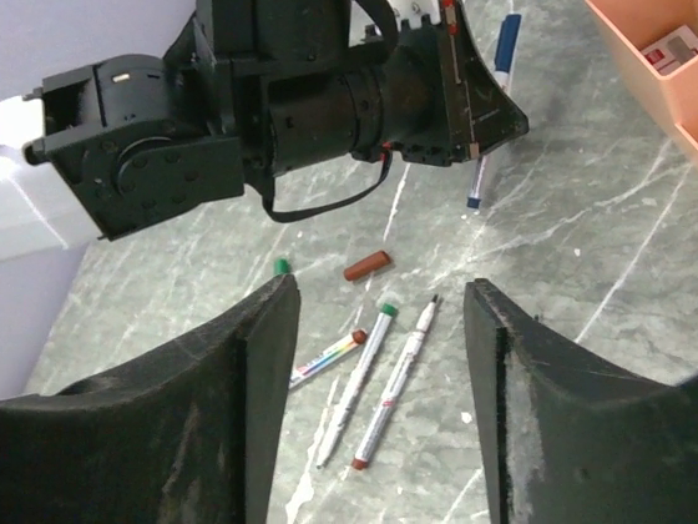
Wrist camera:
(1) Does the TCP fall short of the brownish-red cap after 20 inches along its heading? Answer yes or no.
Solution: no
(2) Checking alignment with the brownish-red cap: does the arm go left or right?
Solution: left
